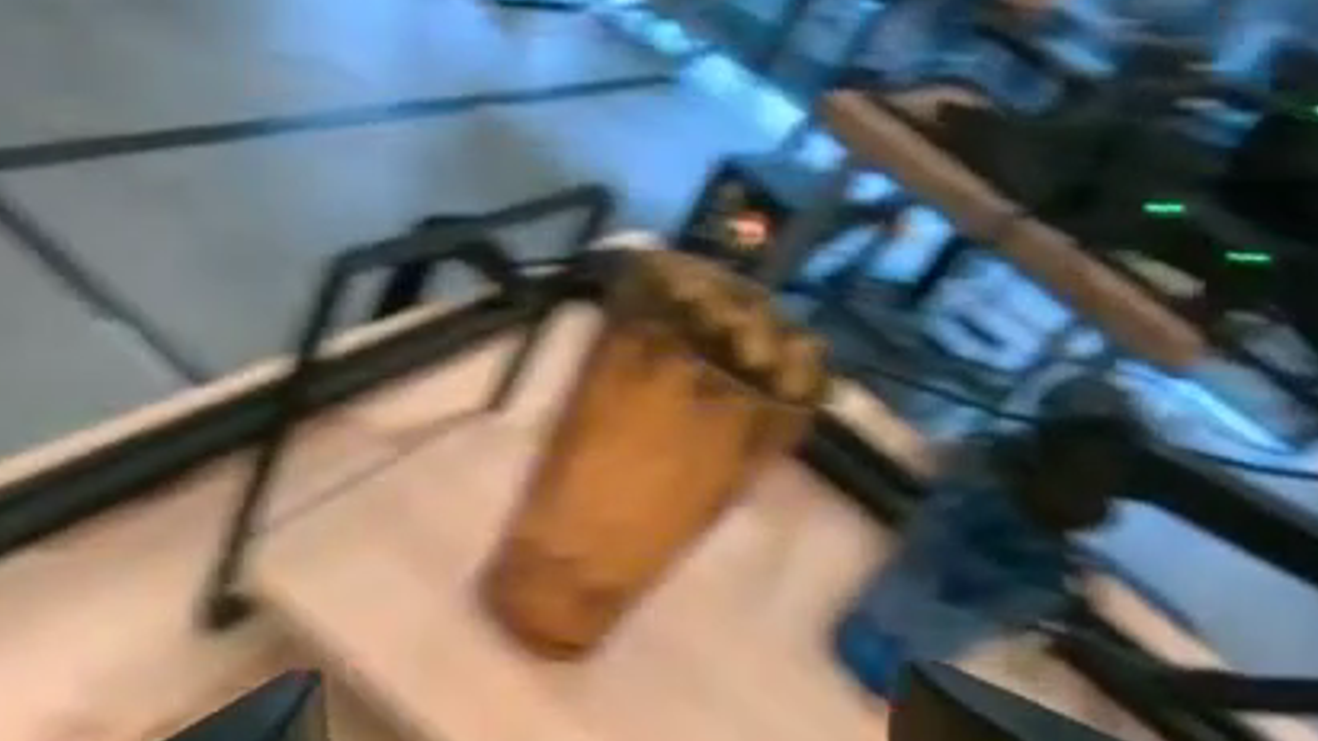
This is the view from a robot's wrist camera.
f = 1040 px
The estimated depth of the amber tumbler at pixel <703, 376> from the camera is 34.4 cm.
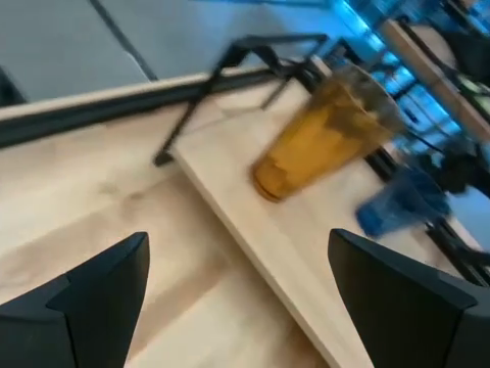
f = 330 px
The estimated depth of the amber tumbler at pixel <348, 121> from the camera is 29.7 cm.
